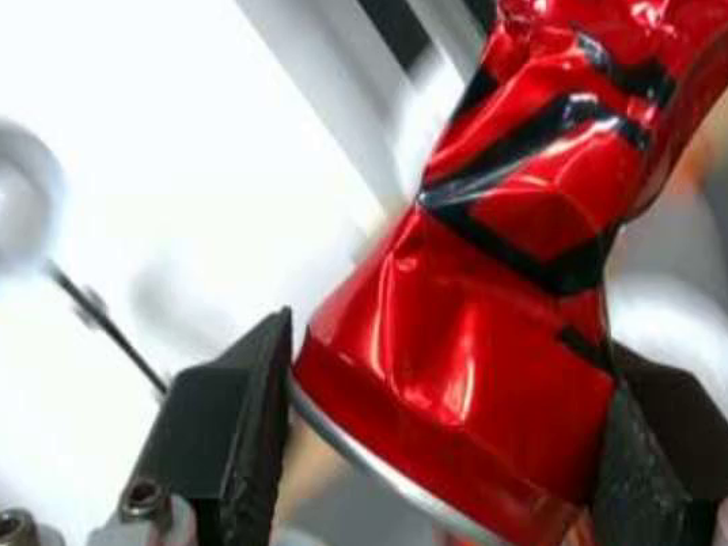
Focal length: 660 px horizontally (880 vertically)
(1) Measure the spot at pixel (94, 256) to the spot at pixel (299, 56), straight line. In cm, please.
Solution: approx 38 centimeters
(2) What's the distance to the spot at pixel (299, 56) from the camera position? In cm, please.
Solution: Roughly 82 centimeters.
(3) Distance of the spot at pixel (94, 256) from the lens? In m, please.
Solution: Depth: 0.95 meters.
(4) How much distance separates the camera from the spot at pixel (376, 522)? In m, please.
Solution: Close to 0.54 meters.
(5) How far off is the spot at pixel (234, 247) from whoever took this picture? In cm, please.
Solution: The spot at pixel (234, 247) sits about 85 centimeters away.
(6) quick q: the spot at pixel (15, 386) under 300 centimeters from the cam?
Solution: yes
